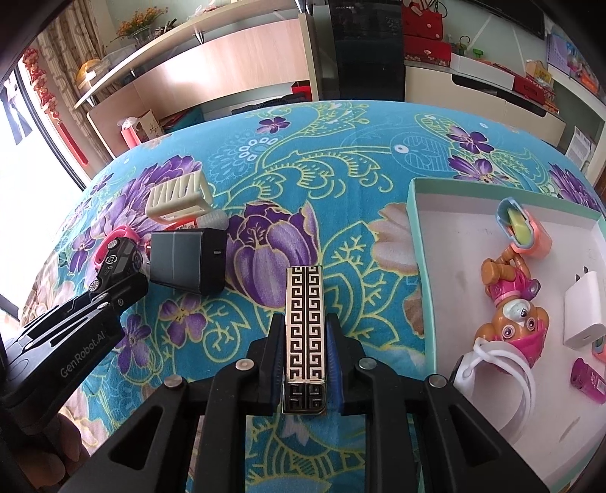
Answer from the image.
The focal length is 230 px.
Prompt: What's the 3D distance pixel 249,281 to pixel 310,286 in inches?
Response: About 2.0 inches

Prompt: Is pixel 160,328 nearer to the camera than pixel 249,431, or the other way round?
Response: Pixel 249,431

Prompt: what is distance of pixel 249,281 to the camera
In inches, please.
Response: About 6.1 inches

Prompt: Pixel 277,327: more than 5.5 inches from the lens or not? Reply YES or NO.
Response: NO

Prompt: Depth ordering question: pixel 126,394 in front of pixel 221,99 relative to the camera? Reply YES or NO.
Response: YES

